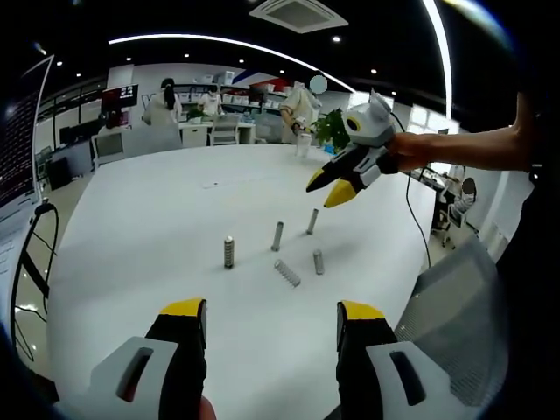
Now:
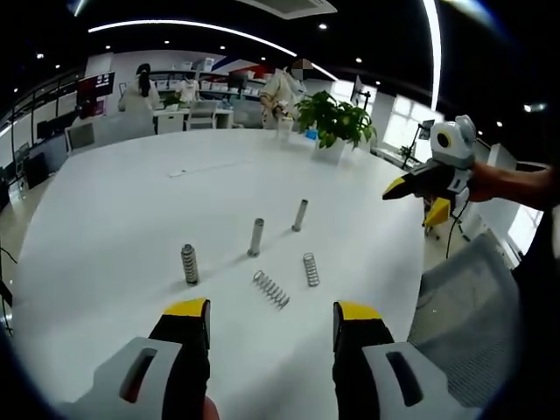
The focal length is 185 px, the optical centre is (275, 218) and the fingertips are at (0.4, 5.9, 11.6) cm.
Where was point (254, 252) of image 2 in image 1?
[275, 247]
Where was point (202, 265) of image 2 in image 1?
[235, 255]
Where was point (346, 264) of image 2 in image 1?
[352, 263]
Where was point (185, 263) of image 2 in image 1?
[226, 250]
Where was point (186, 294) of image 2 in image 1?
[223, 275]
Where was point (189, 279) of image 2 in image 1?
[227, 264]
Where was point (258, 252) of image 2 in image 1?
[279, 248]
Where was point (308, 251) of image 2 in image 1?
[317, 249]
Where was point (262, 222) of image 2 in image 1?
[282, 225]
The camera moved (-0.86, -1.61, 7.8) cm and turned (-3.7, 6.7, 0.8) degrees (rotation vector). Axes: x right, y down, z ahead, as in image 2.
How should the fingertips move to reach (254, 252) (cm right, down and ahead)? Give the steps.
Same point in image 1: (275, 247)
Lens distortion: small
Without the rotation = (275, 247) rotated by (3.7, -6.7, -0.8) degrees = (254, 235)
Shift in y = 235 - 252 = -17 px
Pixels from centre = 235 - 218 = 17 px
Depth = (focal length × move down - pixels from centre × move ahead) / shift = (185 × (-1.61) - 17 × 7.8) / (-17) = (-297.85 - 132.6) / (-17) = -430.45 / (-17) = 25.3 cm
Right of the camera = (x - centre x) × depth / focal length = (254 - 275) × 25.3 / 185 = -2.9 cm
Down from the camera = (y - centre y) × depth / focal length = (252 - 218) × 25.3 / 185 = 4.6 cm
From the fingertips = (right, down, depth) - fingertips = (-2.9, 4.6, 25.3) - (0.4, 5.9, 11.6) = (-3.3, -1.3, 13.7) cm
Would the fingertips close on that exact spot? no
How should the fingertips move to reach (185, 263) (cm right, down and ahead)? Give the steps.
Same point in image 1: (226, 250)
Lens distortion: too large to triangulate
Estimated depth ≈ 17.2 cm
Right of the camera ≈ -9.3 cm
Down from the camera ≈ 4.7 cm
From the fingertips = (right, down, depth) - fingertips = (-9.3, 4.7, 17.2) - (0.4, 5.9, 11.6) = (-9.7, -1.2, 5.6) cm
Would the fingertips close on that exact spot? no
